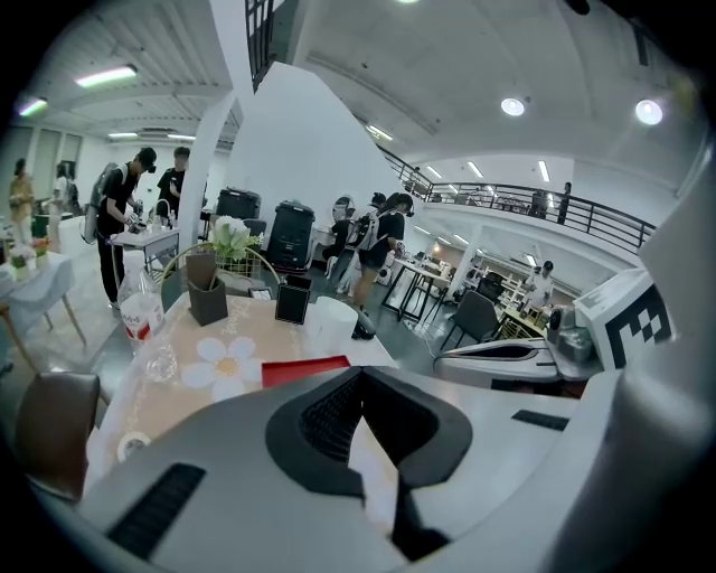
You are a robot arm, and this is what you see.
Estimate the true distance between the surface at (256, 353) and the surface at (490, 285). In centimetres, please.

324.4 centimetres

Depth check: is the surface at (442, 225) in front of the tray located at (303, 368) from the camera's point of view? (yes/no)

No

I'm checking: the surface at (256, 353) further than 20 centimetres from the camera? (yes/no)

Yes

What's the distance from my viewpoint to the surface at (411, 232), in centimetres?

488.1 centimetres

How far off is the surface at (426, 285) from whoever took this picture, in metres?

2.637 metres

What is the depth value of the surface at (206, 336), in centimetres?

30.6 centimetres

